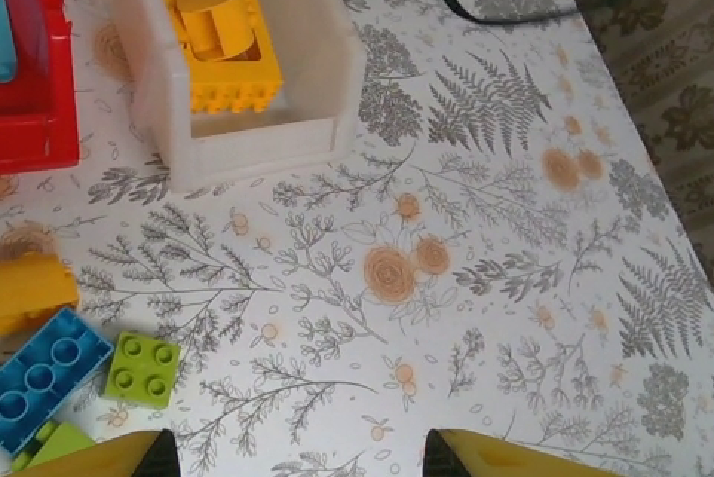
> How wide does the hand have to open to take the lime square? I need it in cm.
3.3
> ok so the table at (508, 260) and the lime square, which one is further away from the camera in this shot
table
> How far from the camera would you say the blue block is? I need it in cm.
26.4
